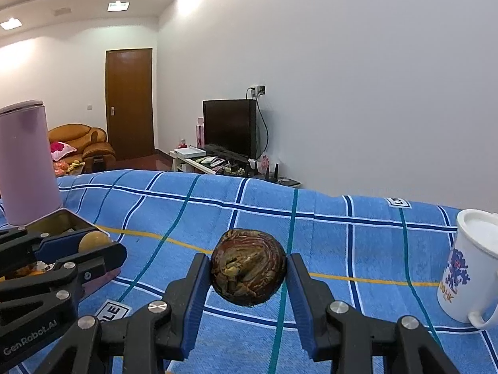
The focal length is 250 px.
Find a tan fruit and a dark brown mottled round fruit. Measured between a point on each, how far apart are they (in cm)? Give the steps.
Tan fruit: pixel (93, 241), depth ~ 14.4 cm
Dark brown mottled round fruit: pixel (249, 272), depth ~ 10.8 cm
Gap in the image plane ~ 10.7 cm
Depth gap = 14.4 - 10.8 = 3.6 cm
Straight-line distance = sqrt(gap in the image plane**2 + depth gap**2) = sqrt(10.7**2 + 3.6**2) = 11.3 cm
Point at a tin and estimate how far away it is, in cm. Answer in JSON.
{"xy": [59, 220], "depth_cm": 29.2}
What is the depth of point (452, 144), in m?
0.77
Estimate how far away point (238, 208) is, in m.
0.33
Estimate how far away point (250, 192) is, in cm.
34.4
